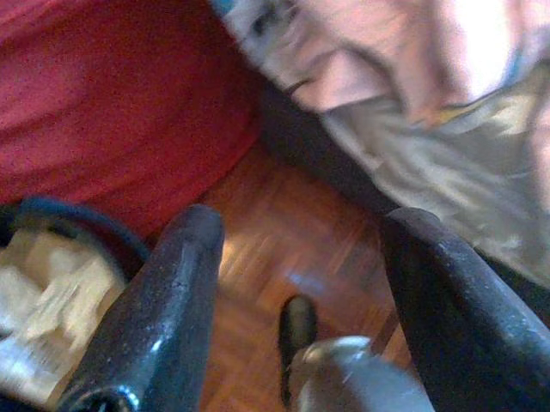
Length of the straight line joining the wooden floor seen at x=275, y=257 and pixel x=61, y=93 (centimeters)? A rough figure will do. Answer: That's roughly 45 cm.
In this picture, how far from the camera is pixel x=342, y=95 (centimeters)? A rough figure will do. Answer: 29 cm from the camera.
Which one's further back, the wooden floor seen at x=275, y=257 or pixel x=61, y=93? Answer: The wooden floor seen at x=275, y=257, it's more distant.
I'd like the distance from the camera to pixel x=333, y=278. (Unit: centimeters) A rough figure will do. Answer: Estimated at 65 cm.
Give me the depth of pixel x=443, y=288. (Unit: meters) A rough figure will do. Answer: It's roughly 0.07 m from the lens.
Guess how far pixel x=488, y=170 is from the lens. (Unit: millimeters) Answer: The camera is 337 mm from pixel x=488, y=170.
